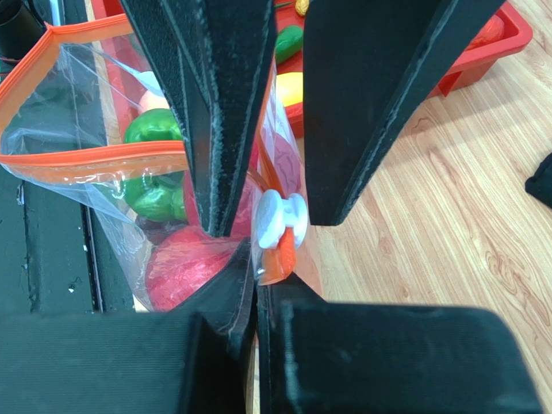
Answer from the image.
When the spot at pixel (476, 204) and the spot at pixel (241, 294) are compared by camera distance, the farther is the spot at pixel (476, 204).
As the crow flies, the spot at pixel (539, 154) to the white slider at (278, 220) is 453 mm.
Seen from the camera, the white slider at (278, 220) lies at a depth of 98 mm.
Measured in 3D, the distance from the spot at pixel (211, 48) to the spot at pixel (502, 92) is 509 mm.
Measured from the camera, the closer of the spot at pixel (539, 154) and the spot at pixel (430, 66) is the spot at pixel (430, 66).
